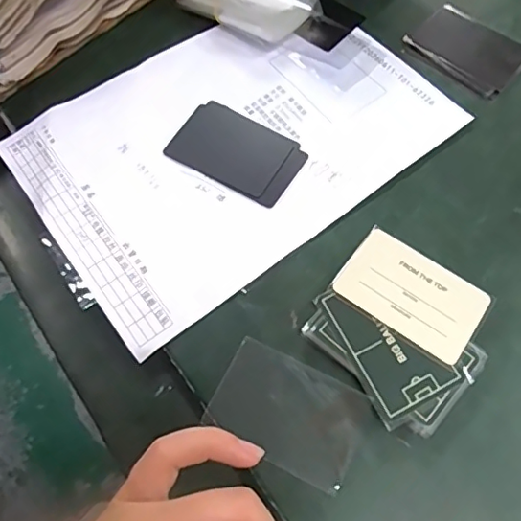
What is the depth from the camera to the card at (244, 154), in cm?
40.3
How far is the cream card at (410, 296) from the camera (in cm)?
33.3
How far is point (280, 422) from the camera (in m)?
0.32
